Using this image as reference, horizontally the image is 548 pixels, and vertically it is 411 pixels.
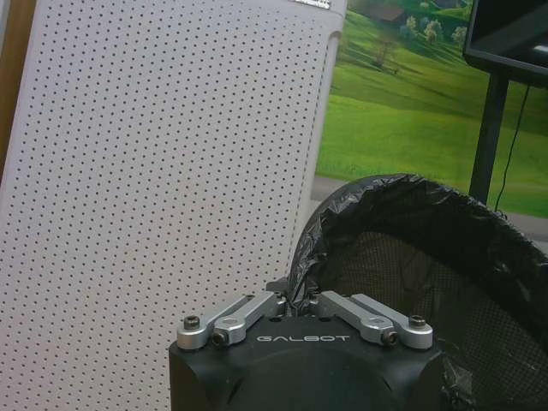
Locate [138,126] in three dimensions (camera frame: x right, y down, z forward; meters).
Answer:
(-0.248, -0.155, 0.610)

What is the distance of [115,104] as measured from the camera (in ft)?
1.986

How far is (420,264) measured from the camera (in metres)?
0.291

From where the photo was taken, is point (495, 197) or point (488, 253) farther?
point (495, 197)

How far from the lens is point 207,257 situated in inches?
24.43

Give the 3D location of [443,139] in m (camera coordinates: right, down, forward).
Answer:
(0.603, -0.256, 1.203)

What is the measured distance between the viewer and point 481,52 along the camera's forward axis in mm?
933

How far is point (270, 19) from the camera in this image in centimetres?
62.5

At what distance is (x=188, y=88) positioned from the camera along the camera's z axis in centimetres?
61.5

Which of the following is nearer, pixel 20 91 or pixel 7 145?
pixel 20 91

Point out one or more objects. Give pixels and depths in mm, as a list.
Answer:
- bin (428,282): 291 mm
- white perforated appliance (162,170): 614 mm
- green meadow mural (402,110): 1190 mm

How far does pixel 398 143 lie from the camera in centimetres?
119.1

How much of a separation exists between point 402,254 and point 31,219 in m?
0.626

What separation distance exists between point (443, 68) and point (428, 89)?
0.314 ft

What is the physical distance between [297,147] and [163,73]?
27.9 cm

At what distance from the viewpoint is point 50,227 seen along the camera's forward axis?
60.0 cm

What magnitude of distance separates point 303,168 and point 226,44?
0.269 meters

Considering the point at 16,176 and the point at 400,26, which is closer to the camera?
the point at 16,176
